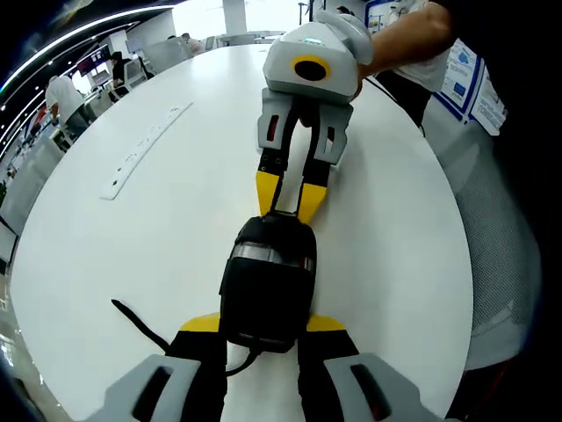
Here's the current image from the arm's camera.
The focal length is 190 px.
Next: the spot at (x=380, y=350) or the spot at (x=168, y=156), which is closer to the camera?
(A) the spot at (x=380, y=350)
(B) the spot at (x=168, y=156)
(A)
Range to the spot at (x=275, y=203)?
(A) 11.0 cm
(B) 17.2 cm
(B)
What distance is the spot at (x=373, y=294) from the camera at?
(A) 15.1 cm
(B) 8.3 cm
(A)
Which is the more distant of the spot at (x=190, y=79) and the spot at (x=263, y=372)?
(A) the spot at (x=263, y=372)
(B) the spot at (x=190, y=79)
(B)
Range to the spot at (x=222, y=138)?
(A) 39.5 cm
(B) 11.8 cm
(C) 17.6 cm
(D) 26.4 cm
(D)
